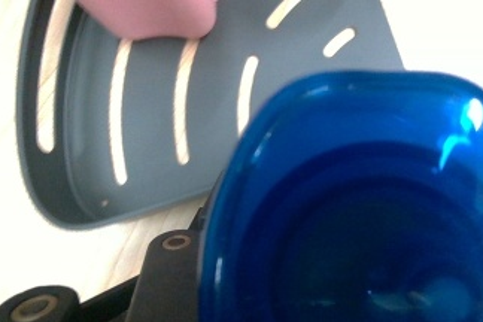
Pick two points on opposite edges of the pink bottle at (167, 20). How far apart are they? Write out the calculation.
True span: about 6.2 cm
Edge pixels: (97, 20), (215, 20)
Apparent span = 215 - 97 = 118 px
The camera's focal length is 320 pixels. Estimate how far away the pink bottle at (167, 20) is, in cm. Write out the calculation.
Depth = focal length * true span / apparent span = 320 * 6.2 / 118 = 16.8 cm
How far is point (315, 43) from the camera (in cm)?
20.8
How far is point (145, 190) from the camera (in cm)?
20.1
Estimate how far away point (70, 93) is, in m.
0.200
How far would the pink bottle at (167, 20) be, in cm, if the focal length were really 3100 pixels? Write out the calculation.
Depth = focal length * true span / apparent span = 3100 * 6.2 / 118 = 162.9 cm
